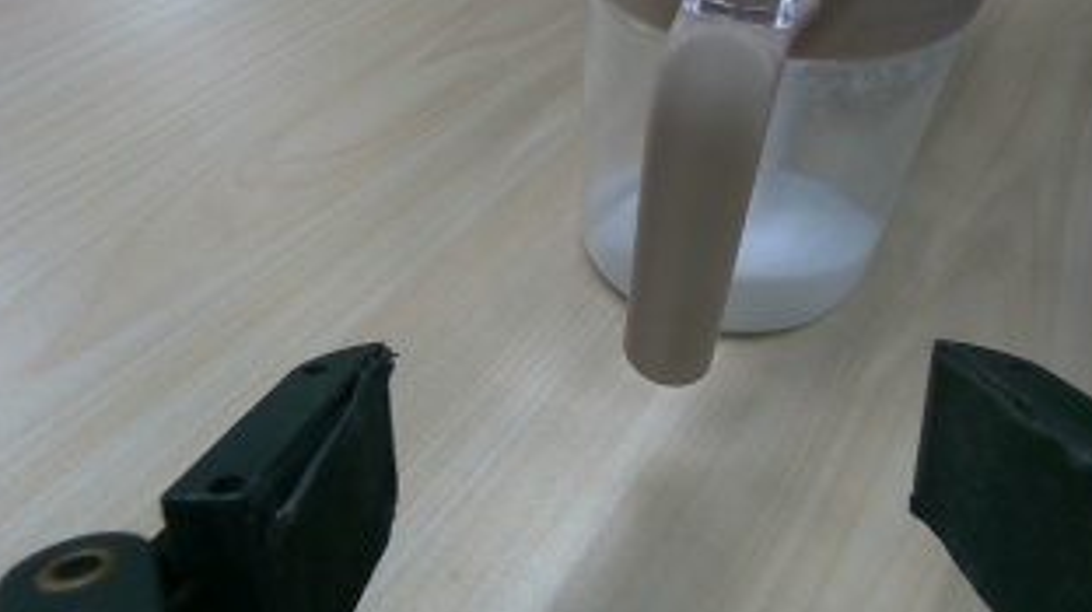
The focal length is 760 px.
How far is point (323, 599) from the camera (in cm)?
7.7
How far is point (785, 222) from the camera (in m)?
0.16
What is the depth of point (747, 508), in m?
0.16
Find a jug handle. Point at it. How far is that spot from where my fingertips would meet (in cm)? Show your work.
Where the fingertips would meet: at (663, 383), depth ~ 11.4 cm
Jug handle: at (726, 61), depth ~ 11.1 cm
Ahead = object depth - fingertip depth = 11.1 - 11.4 = -0.3 cm
Right of the fingertips ~ 0.9 cm
Down from the fingertips ~ -4.7 cm
Total distance = sqrt(ahead**2 + right**2 + down**2) = sqrt((-0.3)**2 + 0.9**2 + (-4.7)**2) = 4.8 cm
